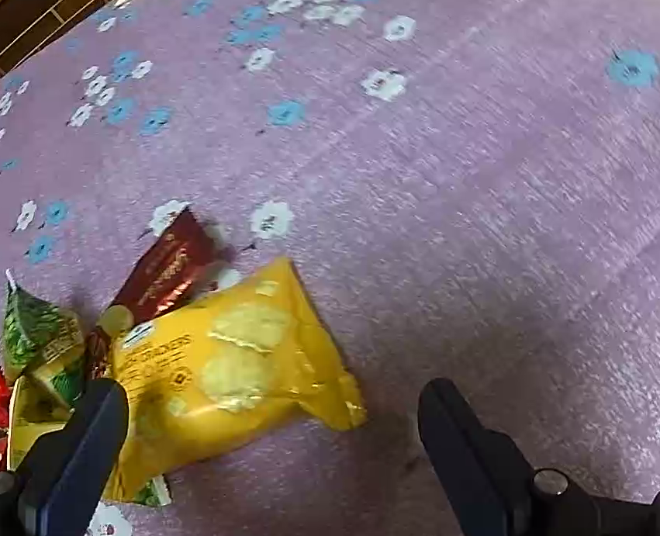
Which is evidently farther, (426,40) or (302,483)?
(426,40)

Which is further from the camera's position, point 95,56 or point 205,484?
point 95,56

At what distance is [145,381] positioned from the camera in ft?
0.45

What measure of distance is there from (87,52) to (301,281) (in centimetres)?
37.1

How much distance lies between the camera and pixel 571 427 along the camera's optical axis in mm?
110

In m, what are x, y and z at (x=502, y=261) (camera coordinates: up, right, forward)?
(0.002, 0.054, 0.141)

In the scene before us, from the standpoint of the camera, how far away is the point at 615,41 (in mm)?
160

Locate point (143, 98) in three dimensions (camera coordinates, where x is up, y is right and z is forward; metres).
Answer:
(0.114, -0.122, 0.286)

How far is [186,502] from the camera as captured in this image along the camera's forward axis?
5.46 inches

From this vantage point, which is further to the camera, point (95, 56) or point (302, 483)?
point (95, 56)

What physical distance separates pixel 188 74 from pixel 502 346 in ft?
0.83

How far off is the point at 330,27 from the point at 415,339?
0.18m

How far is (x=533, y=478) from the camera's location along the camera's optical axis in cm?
7.5

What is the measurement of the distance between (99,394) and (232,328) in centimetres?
5.4

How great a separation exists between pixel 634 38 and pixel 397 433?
0.18m

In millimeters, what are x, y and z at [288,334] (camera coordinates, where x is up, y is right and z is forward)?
(-19, -12, 137)

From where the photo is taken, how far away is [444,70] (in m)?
0.19

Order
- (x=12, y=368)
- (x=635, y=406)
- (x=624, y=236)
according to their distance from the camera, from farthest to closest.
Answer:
(x=12, y=368) > (x=624, y=236) > (x=635, y=406)

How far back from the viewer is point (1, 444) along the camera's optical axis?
0.522 feet

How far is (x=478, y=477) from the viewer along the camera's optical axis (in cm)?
8.0

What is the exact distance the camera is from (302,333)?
0.455 ft

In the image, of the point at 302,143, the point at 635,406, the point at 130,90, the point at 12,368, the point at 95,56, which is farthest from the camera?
the point at 95,56

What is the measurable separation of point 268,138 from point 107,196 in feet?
0.34
